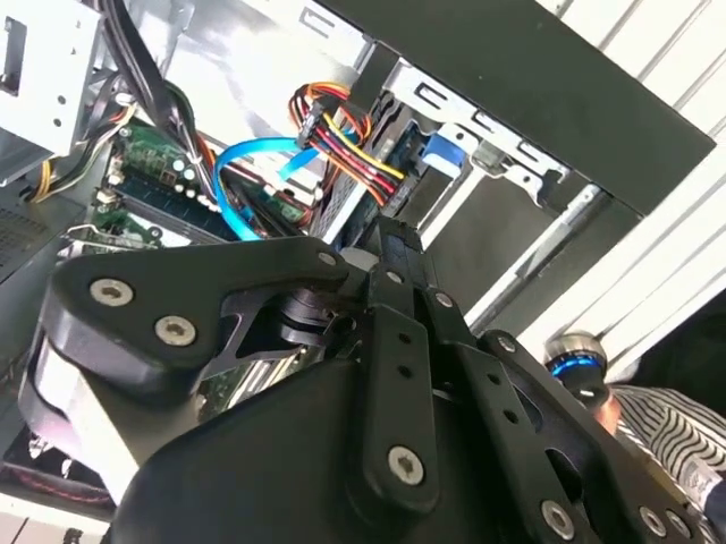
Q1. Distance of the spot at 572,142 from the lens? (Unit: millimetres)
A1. 168 mm

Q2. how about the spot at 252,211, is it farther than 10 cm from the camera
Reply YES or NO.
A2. YES

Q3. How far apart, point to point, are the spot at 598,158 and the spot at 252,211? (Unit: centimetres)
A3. 21.3 cm

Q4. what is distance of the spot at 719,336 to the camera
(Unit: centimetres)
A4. 66.2 cm

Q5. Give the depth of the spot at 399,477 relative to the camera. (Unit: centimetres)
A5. 6.1 cm

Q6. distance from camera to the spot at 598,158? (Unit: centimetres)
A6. 17.2 cm

